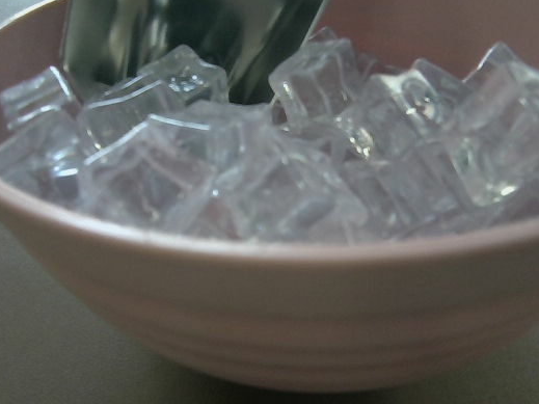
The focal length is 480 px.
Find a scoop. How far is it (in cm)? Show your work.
Pixel: (244, 4)
Opposite edges: (65, 25), (313, 25)
Size in the image = 313 - 65 = 248 px
Physical size ≈ 8.5 cm
Depth = focal length * physical size / size in the image = 480 * 8.5 / 248 = 16.5 cm
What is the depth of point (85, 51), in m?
0.17
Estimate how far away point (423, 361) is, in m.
0.10
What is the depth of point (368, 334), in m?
0.09
